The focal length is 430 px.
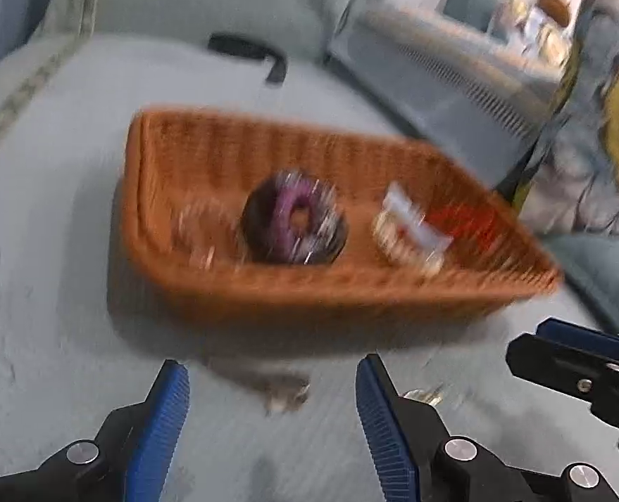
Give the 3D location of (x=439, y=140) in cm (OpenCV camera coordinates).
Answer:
(21.4, -18.1, 67.3)

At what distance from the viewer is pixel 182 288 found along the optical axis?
171 millimetres

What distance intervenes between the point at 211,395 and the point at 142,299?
73 millimetres

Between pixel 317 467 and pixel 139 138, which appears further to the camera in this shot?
pixel 139 138

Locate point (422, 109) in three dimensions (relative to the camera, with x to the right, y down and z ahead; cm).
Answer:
(20.7, -25.5, 73.7)

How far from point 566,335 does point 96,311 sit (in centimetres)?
25.0

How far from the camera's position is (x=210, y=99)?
0.576 meters

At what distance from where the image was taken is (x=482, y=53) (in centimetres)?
67.6

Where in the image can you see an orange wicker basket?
(161, 191)

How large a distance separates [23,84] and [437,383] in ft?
2.010

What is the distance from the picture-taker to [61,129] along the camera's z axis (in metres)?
0.376

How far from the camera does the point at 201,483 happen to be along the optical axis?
0.161m

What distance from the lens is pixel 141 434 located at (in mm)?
80

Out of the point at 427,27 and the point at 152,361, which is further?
the point at 427,27

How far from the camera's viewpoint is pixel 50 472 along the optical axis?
0.062m

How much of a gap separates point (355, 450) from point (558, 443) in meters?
0.156

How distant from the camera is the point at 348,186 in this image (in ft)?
1.233

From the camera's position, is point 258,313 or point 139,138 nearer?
point 258,313
